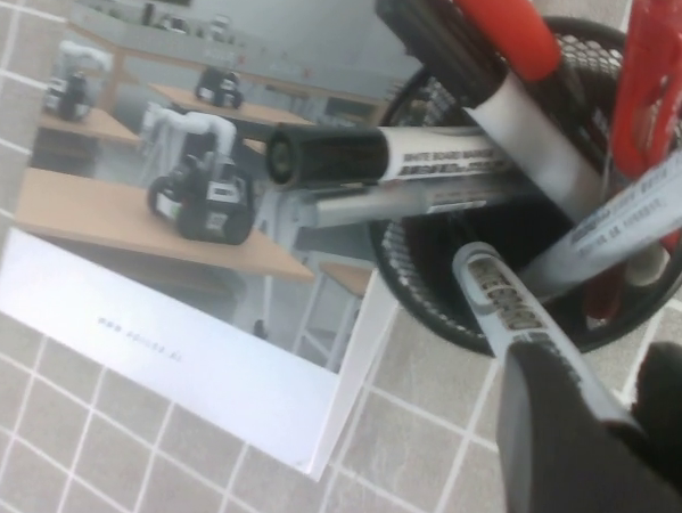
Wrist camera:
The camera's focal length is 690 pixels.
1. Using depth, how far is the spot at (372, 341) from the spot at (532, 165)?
About 5.0 inches
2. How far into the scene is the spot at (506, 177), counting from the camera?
About 8.2 inches
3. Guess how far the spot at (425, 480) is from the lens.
About 11.3 inches
